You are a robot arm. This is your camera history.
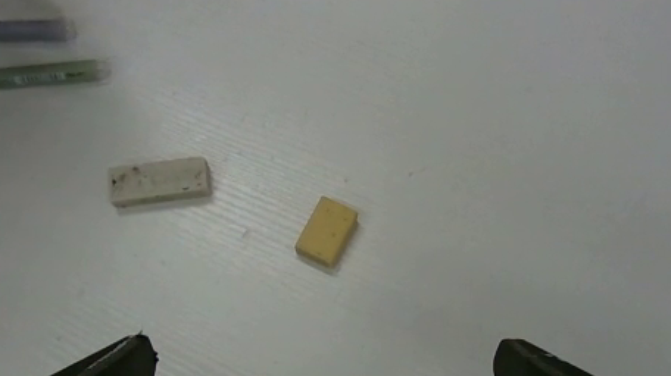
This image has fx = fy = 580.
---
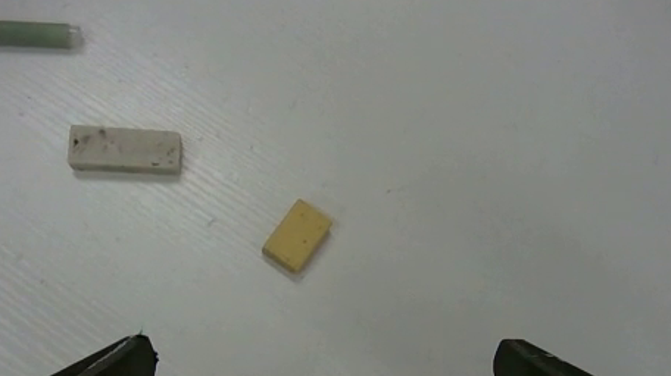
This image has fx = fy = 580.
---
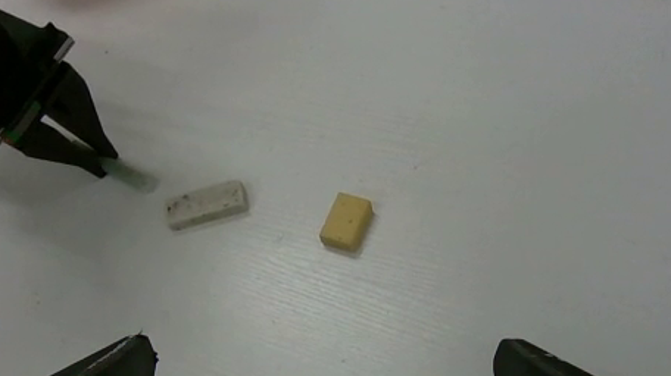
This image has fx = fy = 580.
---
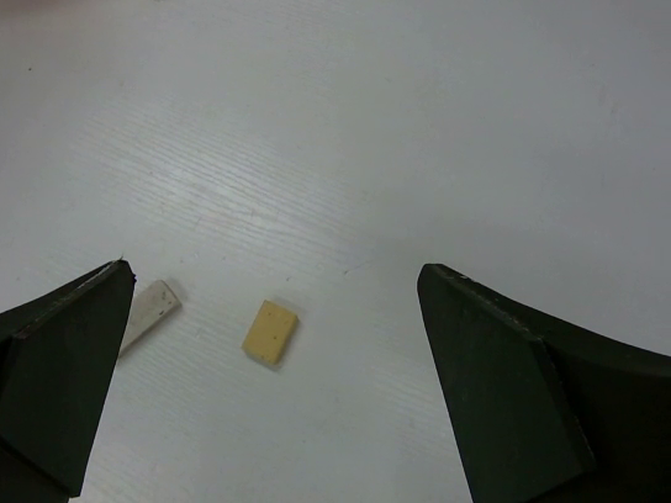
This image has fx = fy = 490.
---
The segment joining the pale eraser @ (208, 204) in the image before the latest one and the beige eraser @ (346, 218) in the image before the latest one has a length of 9.3 cm.
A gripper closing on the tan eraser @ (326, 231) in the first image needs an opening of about 2.5 cm.
